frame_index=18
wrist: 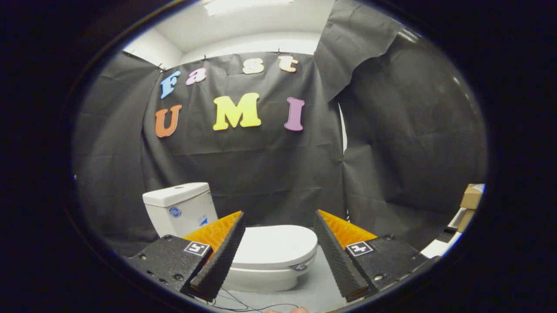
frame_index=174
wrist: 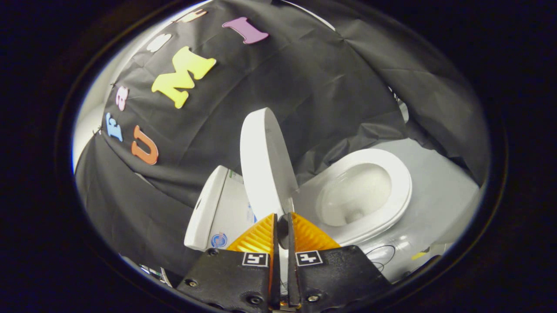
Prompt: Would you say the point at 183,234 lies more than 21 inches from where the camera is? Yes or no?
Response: yes

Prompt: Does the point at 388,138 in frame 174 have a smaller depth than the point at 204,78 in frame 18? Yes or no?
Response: yes

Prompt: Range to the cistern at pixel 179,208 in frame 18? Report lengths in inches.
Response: 14.0

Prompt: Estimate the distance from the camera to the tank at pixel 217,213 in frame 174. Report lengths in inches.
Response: 12.8

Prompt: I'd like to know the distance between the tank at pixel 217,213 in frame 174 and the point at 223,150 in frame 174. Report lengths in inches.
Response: 25.5

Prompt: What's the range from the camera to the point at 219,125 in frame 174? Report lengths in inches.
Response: 30.7

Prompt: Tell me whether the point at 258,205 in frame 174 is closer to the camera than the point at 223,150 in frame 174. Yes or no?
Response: yes

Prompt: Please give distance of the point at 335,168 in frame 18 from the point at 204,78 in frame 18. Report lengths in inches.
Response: 59.3

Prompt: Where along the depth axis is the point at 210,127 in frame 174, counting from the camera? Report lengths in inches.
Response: 30.4

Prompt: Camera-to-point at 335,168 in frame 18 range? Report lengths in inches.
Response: 41.2

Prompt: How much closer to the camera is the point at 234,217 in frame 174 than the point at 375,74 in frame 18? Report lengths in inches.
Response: 3.4

